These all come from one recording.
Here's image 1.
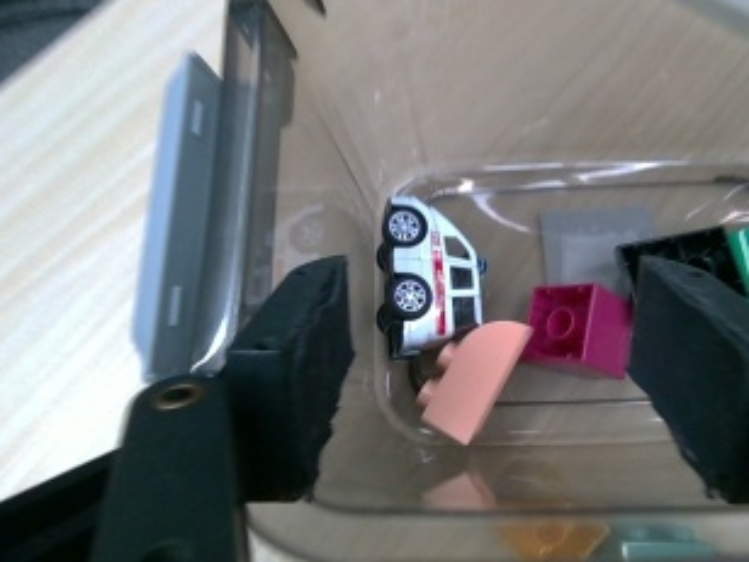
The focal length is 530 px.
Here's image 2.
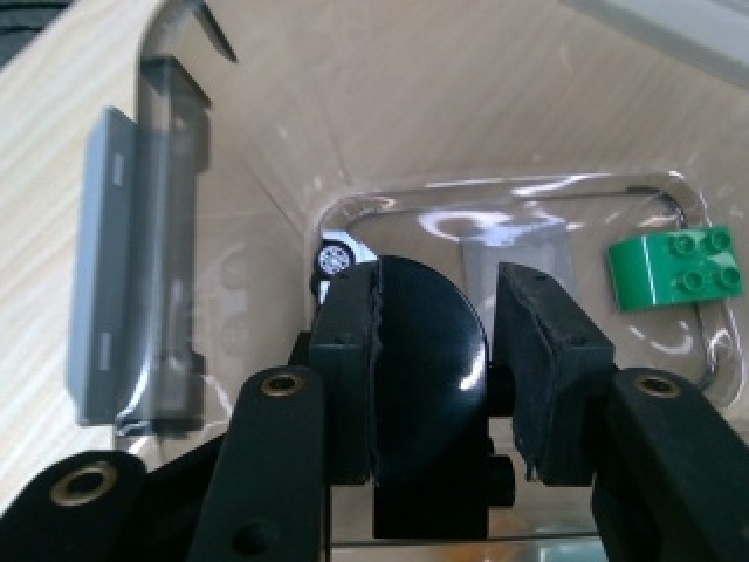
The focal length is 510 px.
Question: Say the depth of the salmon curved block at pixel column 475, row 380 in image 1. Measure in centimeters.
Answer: Close to 19.5 cm.

